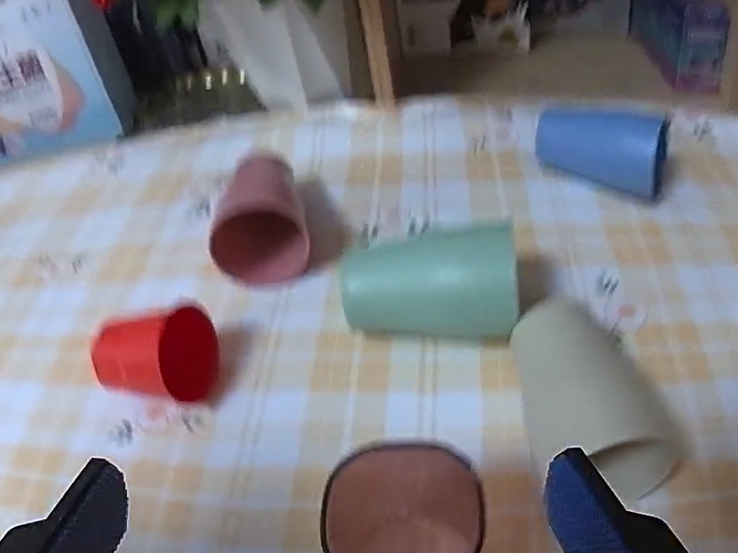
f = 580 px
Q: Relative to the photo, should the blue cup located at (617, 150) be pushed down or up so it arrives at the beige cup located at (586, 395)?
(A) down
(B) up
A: A
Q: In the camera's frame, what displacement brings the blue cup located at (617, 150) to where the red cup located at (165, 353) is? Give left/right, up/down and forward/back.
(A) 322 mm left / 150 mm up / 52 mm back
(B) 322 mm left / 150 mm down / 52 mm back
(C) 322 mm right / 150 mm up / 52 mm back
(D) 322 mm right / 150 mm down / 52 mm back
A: B
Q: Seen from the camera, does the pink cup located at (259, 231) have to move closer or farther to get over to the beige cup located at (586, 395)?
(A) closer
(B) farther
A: A
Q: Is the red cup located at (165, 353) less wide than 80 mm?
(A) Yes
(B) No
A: A
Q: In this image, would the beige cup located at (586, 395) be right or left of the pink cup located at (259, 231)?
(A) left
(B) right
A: B
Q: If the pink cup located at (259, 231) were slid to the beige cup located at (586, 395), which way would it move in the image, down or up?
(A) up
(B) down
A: B
